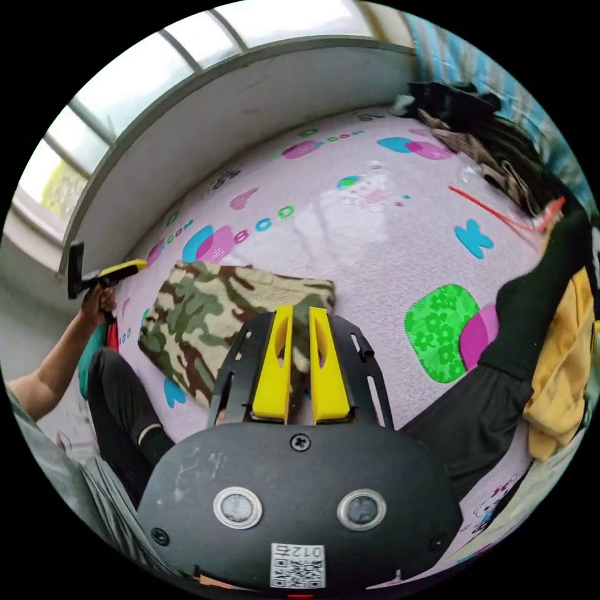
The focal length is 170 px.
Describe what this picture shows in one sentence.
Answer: A person sits on a pink printed mat by a window, with a camouflage garment in front of a black gripper with yellow fingers and other clothes piled to the right.
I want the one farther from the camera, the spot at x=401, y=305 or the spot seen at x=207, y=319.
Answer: the spot seen at x=207, y=319
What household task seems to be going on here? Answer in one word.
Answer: Folding
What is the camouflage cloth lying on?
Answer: A pink patterned mat
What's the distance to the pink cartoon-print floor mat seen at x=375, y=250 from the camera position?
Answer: 29.2 cm
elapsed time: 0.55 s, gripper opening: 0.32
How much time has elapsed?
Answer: 0.55 s
